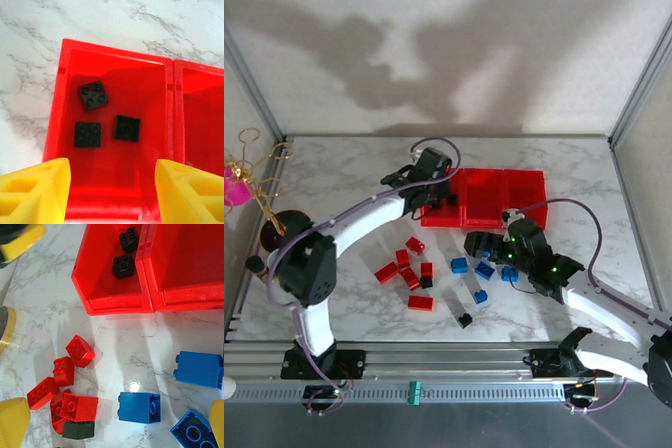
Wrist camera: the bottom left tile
- approach-axis distance from the fingertips to the small red plastic bricks near (x=80, y=350): 8 inches
- measured fingertip distance to the blue plastic bricks near (x=198, y=369): 5 inches
